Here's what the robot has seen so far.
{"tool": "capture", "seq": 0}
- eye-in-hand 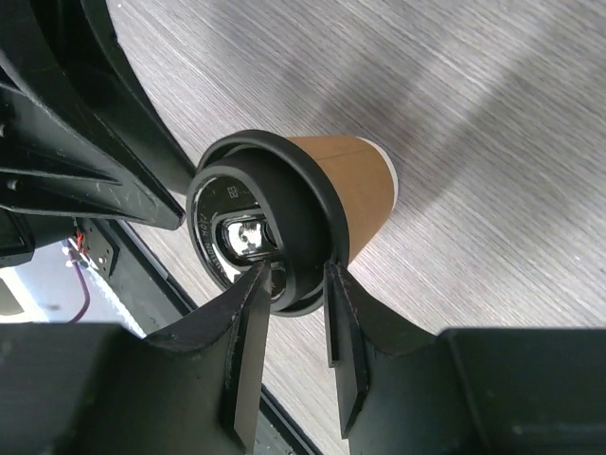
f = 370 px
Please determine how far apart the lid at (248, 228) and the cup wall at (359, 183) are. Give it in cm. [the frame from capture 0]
5.7 cm
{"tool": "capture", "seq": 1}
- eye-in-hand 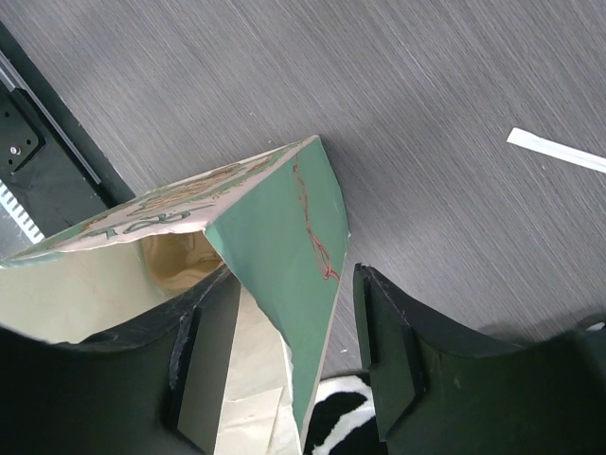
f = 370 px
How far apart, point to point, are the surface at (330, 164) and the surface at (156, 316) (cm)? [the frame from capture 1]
31.3 cm
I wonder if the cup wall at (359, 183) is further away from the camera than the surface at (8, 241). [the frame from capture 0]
no
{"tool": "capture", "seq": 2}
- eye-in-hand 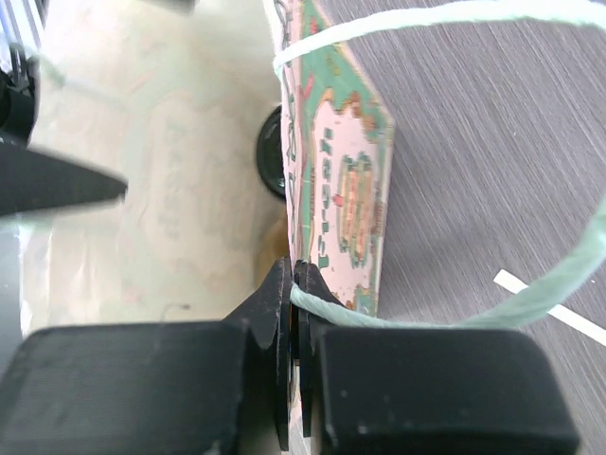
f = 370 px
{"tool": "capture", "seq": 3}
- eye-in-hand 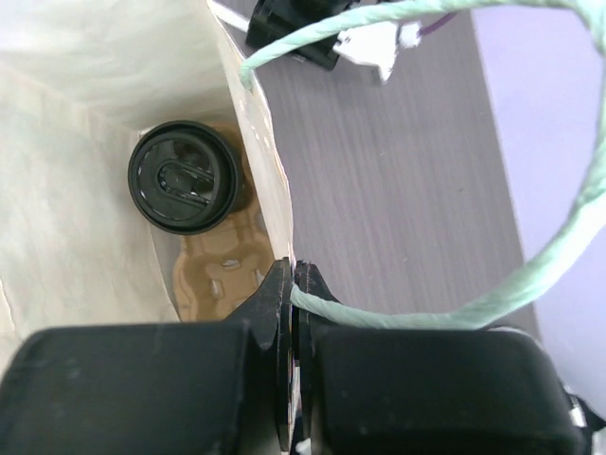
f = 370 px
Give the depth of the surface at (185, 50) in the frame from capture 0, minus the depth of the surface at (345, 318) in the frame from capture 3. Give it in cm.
20.1 cm
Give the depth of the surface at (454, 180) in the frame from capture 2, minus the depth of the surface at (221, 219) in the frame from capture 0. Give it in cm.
20.8 cm
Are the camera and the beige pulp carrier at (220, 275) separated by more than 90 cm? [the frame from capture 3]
no
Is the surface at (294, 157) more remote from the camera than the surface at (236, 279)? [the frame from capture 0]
no
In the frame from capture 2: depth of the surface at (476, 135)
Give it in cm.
37.2 cm
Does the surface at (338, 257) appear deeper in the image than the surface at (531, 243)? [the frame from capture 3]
no
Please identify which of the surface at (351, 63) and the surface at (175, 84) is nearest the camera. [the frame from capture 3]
the surface at (175, 84)
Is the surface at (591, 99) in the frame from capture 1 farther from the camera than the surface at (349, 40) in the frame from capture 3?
no
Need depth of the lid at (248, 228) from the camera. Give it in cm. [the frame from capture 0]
16.2 cm
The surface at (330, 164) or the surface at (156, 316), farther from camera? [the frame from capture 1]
the surface at (330, 164)
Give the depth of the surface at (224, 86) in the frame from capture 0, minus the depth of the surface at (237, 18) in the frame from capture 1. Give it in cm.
-9.0 cm
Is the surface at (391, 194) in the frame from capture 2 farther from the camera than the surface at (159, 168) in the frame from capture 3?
yes
